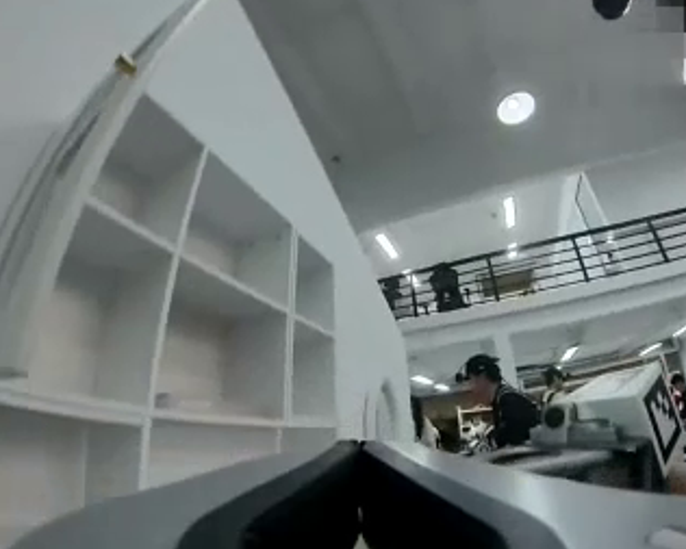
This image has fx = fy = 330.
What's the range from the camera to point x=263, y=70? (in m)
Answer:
1.736
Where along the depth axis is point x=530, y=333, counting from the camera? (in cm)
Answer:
413.0
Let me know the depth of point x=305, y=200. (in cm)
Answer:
184.5
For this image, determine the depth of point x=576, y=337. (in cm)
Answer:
441.9
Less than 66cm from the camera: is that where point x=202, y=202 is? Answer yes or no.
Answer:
No
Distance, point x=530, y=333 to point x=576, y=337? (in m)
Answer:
1.096
